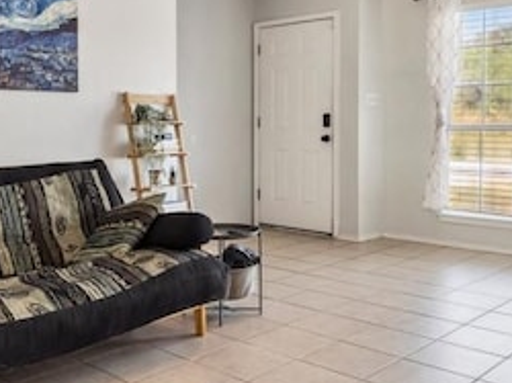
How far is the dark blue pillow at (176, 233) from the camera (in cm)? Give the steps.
Edge pixels: (143, 235), (213, 234)
True span ~ 34.2 cm
Apparent span = sqrt((213 - 143)**2 + (235 - 234)**2) = 70 px
Focal length ~ 640 px
Depth = focal length * true span / apparent span = 640 * 34.2 / 70 = 312.7 cm
